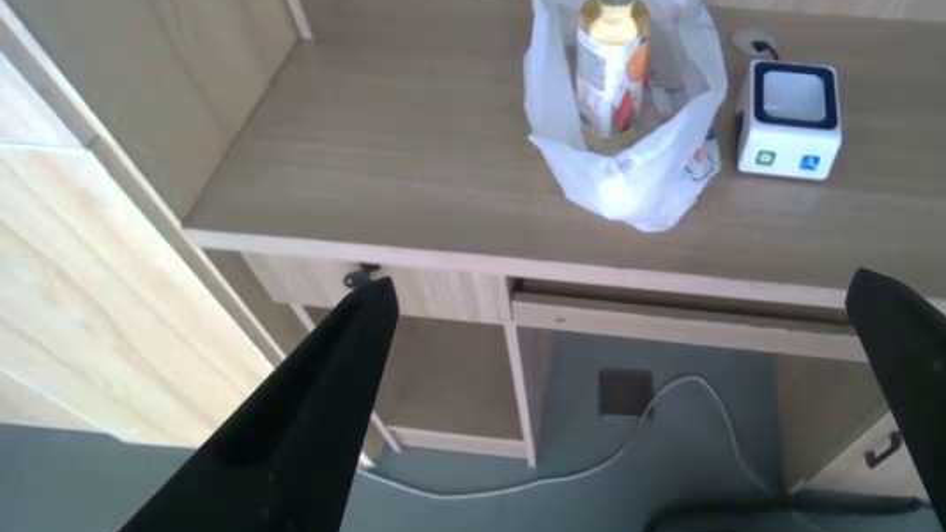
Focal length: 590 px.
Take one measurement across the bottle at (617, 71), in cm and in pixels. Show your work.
Real size ≈ 6.6 cm
Opposite edges: (577, 69), (646, 73)
Apparent size = √((646 − 577)² + (73 − 69)²) = 69 px
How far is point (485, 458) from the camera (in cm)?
113.2
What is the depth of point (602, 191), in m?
0.46
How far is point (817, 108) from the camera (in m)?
0.57
